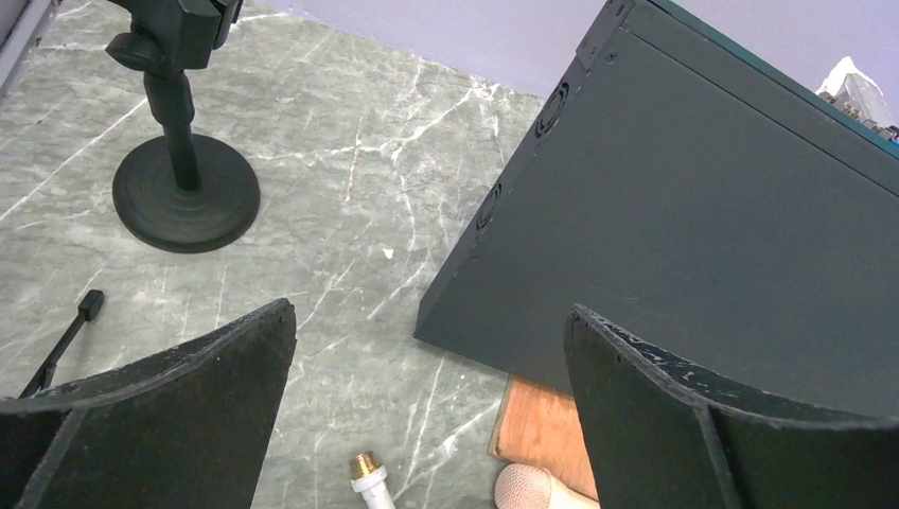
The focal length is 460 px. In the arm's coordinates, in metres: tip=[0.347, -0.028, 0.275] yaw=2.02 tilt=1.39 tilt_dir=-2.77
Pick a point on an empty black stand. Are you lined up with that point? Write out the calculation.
Empty black stand: at (186, 190)
Going straight down, the gripper lands at: (316, 418)
Offset right in the picture ≈ -0.133 m
Offset up in the picture ≈ 0.167 m
Picture right, in the arm's axes = (cos(yaw), sin(yaw)) = (cos(2.02), sin(2.02)) = (-0.434, 0.901)
Picture up, in the arm's axes = (-sin(yaw), cos(yaw)) = (-0.901, -0.434)
Move = offset right × picture right + offset up × picture up = -0.133 × (-0.434, 0.901) + 0.167 × (-0.901, -0.434) = (-0.093, -0.192) m
Target = tip + move = (0.347, -0.028) + (-0.093, -0.192) = (0.254, -0.220) m
Distance to move = √((-0.093)² + (-0.192)²) = 0.213 m
Lined up (within 0.02 m)? 0.213 ≥ 0.02, so no
